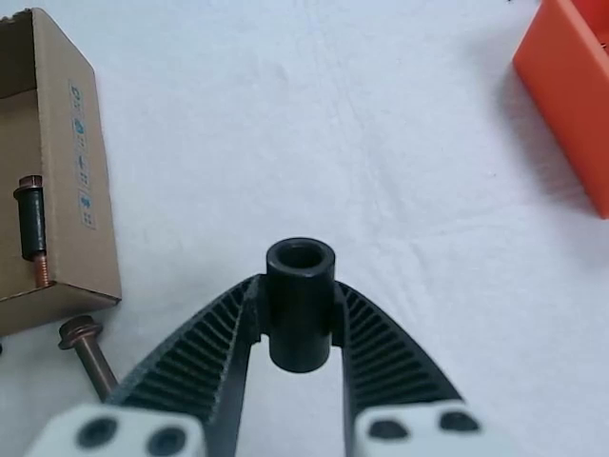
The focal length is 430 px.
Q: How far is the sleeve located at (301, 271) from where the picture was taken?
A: About 12 centimetres.
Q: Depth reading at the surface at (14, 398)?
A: Close to 21 centimetres.
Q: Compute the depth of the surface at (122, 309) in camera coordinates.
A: The camera is 22 centimetres from the surface at (122, 309).
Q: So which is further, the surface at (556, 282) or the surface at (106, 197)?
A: It's the surface at (106, 197).
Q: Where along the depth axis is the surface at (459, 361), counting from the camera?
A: 20 centimetres.
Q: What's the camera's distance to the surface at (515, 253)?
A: Somewhere near 21 centimetres.
